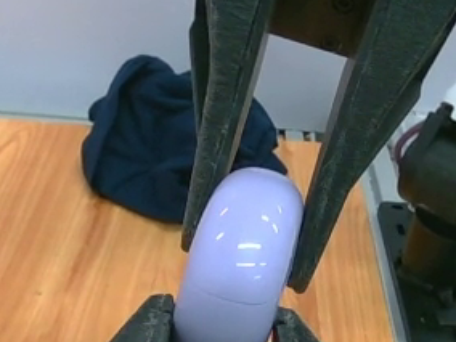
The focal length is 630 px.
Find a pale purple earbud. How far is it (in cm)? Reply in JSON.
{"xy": [244, 240], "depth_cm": 12.3}
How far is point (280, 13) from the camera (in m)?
0.180
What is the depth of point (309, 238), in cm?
14.4
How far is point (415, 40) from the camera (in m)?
0.130
